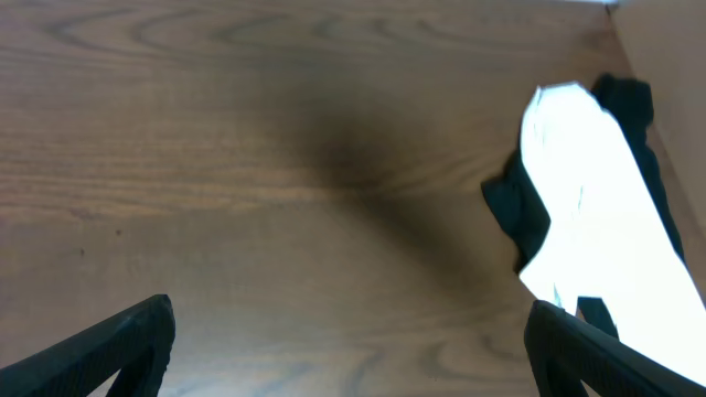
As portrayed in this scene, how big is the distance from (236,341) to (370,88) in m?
0.363

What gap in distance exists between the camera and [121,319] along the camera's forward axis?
7.6 centimetres

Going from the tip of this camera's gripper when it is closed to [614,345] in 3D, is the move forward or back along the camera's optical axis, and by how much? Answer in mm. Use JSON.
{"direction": "back", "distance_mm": 26}

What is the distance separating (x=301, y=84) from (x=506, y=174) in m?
0.310

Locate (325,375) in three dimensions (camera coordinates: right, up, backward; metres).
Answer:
(-0.025, -0.191, -0.382)

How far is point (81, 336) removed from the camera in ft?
0.225

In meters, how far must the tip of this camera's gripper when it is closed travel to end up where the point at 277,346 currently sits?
0.323

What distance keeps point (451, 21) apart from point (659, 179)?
1.327ft

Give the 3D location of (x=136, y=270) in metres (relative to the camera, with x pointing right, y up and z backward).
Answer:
(-0.227, -0.078, -0.378)

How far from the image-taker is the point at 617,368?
0.211 ft

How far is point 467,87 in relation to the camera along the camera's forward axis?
540 millimetres

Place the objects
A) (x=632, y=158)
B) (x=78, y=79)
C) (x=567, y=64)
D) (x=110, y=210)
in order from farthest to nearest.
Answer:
(x=567, y=64) > (x=632, y=158) > (x=78, y=79) > (x=110, y=210)

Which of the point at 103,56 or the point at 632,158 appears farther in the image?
the point at 632,158

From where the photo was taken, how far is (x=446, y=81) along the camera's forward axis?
53.6cm

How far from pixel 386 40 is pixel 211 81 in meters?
0.261

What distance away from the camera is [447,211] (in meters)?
0.470

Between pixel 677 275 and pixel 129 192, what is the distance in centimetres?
71.8

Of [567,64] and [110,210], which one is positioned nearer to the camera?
[110,210]

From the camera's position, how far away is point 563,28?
624mm

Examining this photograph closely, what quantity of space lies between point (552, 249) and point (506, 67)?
0.967 feet

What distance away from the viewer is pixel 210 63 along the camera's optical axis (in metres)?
0.469

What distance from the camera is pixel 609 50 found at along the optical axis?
24.77 inches

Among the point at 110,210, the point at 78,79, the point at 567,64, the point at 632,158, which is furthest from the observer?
the point at 567,64

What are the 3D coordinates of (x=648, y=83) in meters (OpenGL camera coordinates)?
(0.505, 0.192, -0.599)

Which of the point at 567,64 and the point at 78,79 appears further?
the point at 567,64

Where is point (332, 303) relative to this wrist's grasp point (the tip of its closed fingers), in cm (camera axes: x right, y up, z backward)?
(-1.9, -8.6, -31.1)

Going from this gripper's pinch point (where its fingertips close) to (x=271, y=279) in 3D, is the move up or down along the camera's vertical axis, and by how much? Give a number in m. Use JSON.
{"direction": "down", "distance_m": 0.058}
